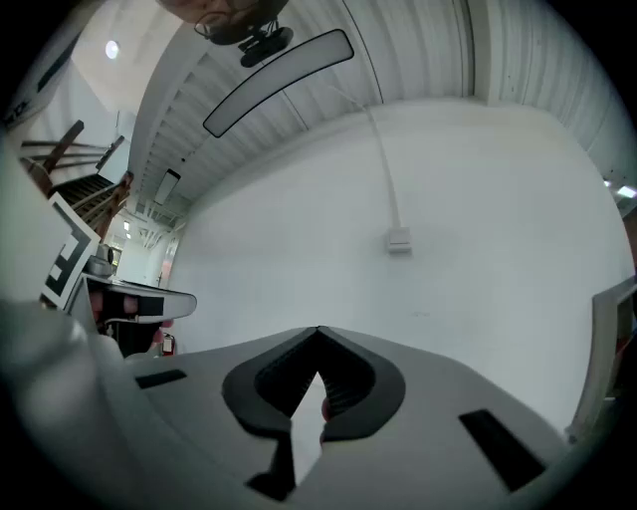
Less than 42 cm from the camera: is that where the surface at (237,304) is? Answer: no
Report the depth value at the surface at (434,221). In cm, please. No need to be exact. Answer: 47
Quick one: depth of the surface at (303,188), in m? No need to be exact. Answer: 0.85
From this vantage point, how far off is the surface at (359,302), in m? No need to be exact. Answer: 0.52
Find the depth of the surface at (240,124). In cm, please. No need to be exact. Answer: 106
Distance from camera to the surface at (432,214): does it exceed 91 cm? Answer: no
